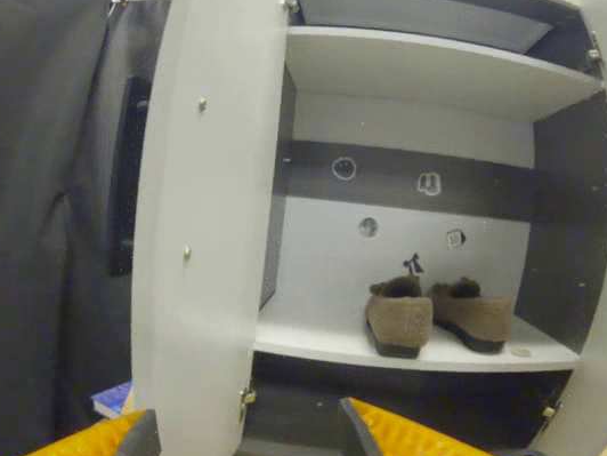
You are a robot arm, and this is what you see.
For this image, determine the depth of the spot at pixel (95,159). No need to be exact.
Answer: 0.97 meters
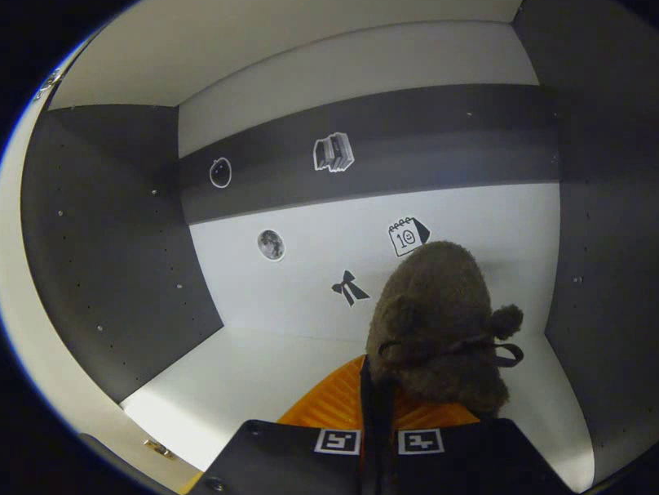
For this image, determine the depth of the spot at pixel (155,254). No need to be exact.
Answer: 0.32 meters
